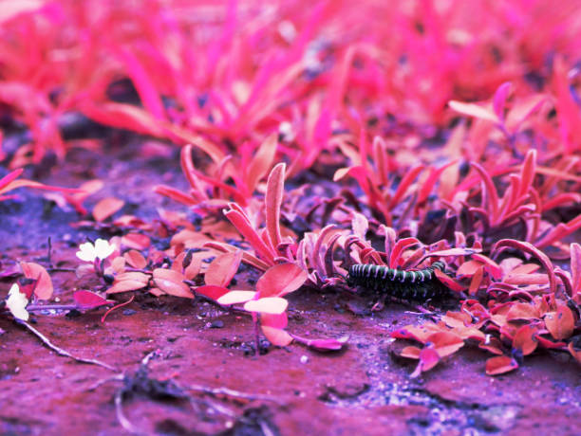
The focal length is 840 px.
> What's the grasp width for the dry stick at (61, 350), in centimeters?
Just about 0.2 centimeters.
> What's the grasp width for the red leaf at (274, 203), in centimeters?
Just about 0.6 centimeters.
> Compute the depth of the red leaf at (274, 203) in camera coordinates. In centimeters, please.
Roughly 31.9 centimeters from the viewpoint.
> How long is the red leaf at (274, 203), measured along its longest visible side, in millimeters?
around 32 millimeters
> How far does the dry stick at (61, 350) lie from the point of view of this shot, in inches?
Around 11.2 inches.
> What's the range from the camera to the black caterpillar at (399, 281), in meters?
Roughly 0.304 meters from the viewpoint.
